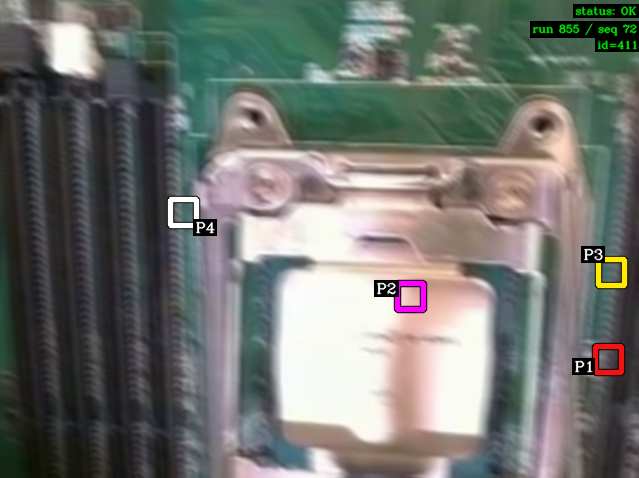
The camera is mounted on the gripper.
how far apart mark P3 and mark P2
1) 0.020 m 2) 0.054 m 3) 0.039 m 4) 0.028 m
3
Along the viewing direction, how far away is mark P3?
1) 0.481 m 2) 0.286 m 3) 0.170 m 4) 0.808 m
3
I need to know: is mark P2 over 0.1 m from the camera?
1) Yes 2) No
1
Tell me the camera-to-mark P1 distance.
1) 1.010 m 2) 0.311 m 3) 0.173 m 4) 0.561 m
3
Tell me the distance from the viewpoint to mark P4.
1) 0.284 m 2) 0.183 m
2
